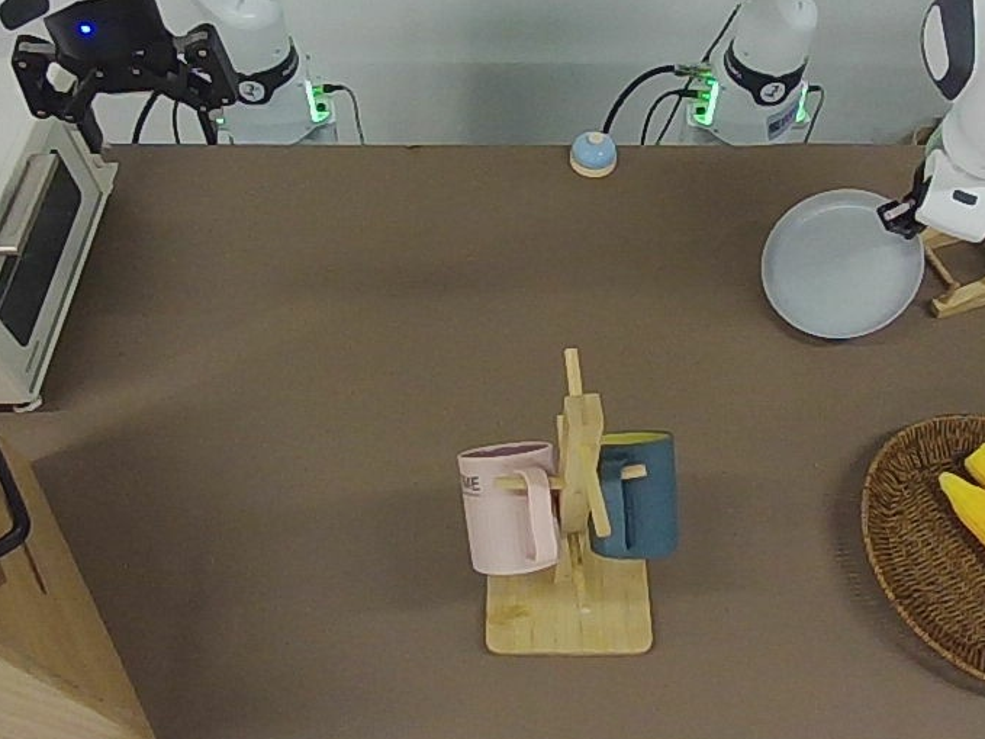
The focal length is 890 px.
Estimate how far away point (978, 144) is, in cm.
79.1
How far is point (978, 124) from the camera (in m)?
0.774
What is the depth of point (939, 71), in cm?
80.9
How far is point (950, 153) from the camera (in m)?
0.831
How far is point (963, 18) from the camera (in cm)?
77.7
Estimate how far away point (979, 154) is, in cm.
80.4
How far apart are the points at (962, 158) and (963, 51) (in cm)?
10.0
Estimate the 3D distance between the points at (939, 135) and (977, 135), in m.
0.062
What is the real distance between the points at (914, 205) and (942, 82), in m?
0.168
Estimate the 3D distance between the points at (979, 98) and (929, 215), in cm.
12.3
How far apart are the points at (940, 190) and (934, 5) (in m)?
0.170
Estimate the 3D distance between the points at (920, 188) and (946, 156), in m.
0.081
